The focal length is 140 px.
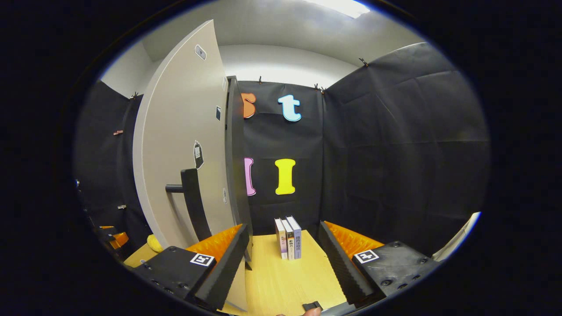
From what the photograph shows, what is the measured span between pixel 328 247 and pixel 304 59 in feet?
6.132

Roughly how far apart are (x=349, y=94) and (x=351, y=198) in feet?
2.836

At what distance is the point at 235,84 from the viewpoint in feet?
1.480

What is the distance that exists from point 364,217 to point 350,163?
0.431 meters

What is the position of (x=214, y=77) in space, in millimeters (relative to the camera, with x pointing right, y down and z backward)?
(-185, -263, -289)

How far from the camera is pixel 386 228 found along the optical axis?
525mm

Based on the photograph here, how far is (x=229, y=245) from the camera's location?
0.295ft

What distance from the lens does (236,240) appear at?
0.099 m

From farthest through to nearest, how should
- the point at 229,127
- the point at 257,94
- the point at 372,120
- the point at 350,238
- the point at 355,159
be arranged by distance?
the point at 257,94 → the point at 355,159 → the point at 372,120 → the point at 229,127 → the point at 350,238

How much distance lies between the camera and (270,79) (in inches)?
45.08

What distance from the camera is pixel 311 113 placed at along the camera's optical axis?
1240 millimetres

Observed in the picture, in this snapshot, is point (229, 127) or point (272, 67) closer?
point (229, 127)

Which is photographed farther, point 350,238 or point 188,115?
point 188,115

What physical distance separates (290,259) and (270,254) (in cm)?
13.1

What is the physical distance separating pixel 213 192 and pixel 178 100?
0.804ft

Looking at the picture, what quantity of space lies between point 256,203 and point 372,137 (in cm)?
100.6

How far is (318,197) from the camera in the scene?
4.091 ft

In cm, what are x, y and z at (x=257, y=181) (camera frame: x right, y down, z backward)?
(-18.7, 17.5, -108.9)

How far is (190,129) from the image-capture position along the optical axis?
0.684 feet

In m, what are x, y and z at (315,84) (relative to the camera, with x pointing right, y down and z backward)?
(0.360, -0.939, -1.289)

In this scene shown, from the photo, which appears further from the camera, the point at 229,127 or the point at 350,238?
the point at 229,127

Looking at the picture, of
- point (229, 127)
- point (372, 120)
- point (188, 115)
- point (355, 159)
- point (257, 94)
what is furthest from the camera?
point (257, 94)

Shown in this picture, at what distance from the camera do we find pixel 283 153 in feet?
3.758
